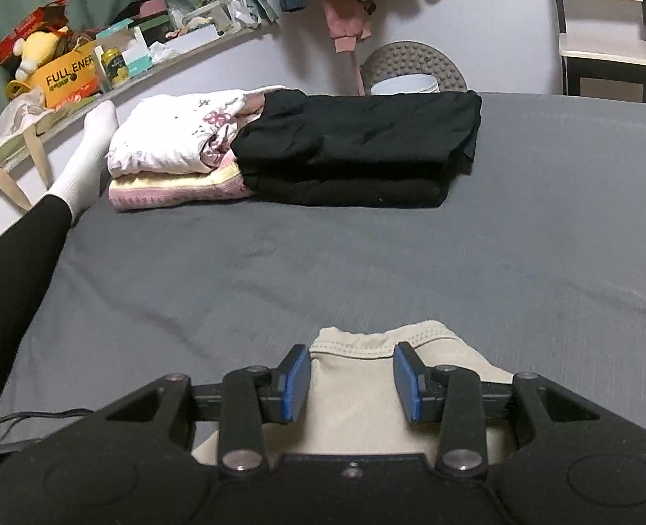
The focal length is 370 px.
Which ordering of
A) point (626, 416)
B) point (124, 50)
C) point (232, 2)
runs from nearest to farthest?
point (626, 416), point (124, 50), point (232, 2)

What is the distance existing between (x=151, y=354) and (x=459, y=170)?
0.267 m

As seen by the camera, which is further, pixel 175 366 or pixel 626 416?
pixel 175 366

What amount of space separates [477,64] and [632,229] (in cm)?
141.7

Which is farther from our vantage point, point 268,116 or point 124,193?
point 124,193

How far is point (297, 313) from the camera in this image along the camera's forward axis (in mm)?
220

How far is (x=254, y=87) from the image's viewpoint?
1.202m

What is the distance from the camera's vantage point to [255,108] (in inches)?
13.88

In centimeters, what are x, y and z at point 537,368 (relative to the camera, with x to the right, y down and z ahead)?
(9.6, 4.8, 14.4)

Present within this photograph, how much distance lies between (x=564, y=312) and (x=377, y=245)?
0.411ft

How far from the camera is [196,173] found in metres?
0.359

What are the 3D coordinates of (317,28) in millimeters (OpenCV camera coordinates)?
(-36, -936, 1292)

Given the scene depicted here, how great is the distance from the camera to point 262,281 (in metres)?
0.252

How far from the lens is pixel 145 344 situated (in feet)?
0.782

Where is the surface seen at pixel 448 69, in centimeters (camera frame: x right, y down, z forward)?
(50.9, -80.6, 134.0)

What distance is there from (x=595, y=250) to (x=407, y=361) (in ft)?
0.513

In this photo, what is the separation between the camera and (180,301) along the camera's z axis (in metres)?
0.263

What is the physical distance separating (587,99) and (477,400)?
1.373 feet

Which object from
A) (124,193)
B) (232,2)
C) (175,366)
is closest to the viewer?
(175,366)

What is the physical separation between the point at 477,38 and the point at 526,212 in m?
1.385

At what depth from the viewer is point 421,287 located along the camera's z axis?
0.669ft

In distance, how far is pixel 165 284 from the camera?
287 mm

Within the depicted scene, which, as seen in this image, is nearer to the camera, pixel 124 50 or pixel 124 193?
pixel 124 193
